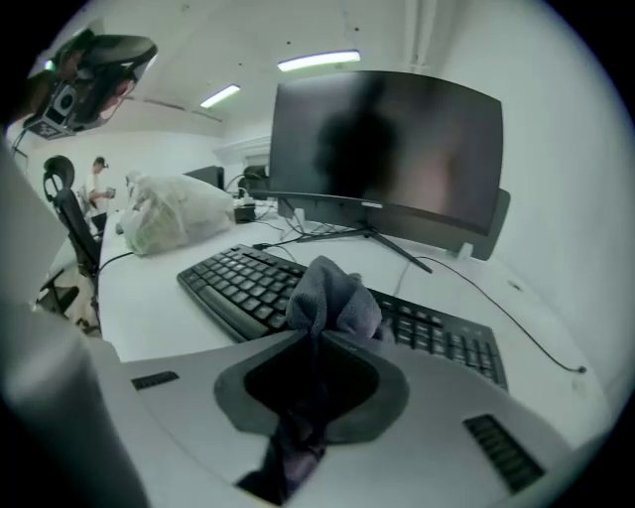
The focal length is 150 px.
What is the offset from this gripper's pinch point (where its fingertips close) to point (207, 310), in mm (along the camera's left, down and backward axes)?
(118, 6, -36)

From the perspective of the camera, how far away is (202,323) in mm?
136

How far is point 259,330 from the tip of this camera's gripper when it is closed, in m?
0.051

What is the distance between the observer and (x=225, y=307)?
14.3cm

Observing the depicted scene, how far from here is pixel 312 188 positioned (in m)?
0.376

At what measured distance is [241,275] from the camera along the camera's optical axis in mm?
191

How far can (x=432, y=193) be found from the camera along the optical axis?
27.7 cm

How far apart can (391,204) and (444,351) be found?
0.311 m

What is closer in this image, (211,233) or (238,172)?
(211,233)

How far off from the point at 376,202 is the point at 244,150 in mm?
4584

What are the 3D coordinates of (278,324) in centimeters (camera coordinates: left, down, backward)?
(3.7, 6.2, -13.0)

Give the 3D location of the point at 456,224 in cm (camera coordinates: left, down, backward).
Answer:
(-32.9, -7.9, -27.7)

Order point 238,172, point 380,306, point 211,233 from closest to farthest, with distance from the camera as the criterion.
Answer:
1. point 380,306
2. point 211,233
3. point 238,172

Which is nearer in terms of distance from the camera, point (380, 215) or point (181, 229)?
point (181, 229)

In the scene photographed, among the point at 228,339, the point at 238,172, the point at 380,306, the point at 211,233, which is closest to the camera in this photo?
the point at 228,339

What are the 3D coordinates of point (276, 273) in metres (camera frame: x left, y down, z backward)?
(0.058, 0.021, -0.201)

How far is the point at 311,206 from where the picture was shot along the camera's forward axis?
1.726ft

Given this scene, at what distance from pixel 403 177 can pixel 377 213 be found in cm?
17.2

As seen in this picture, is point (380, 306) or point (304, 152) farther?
point (304, 152)

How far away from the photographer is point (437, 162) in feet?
0.805

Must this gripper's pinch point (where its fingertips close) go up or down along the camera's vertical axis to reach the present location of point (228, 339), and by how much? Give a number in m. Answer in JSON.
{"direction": "down", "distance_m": 0.029}

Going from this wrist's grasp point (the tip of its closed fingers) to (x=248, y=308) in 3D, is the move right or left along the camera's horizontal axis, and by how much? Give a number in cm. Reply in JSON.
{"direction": "left", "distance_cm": 6.6}

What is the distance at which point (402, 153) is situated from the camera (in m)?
0.268

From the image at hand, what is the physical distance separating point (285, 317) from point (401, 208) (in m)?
0.338

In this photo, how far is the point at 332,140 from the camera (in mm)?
310

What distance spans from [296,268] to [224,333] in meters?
0.124

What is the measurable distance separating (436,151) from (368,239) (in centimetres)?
28.5
